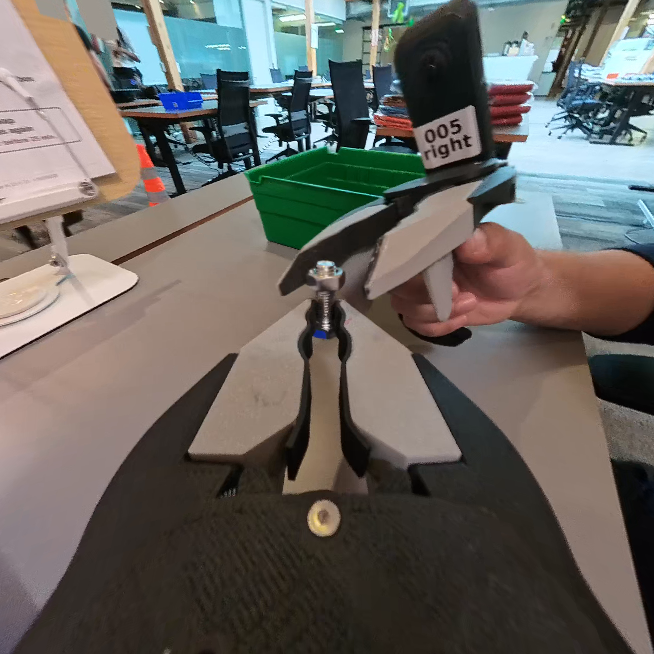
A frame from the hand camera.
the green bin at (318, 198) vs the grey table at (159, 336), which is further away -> the green bin
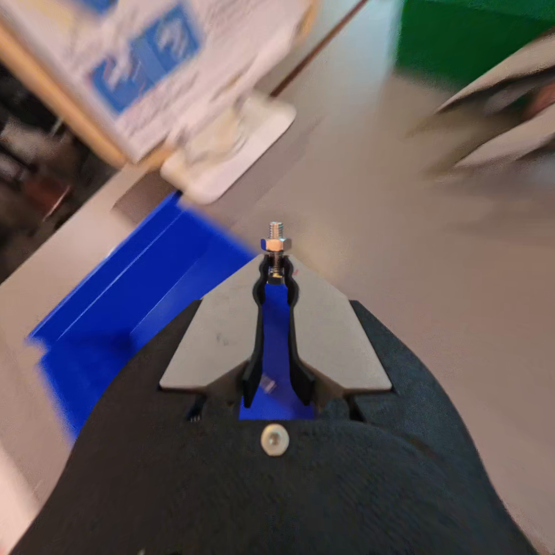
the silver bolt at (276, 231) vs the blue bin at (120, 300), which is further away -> the blue bin
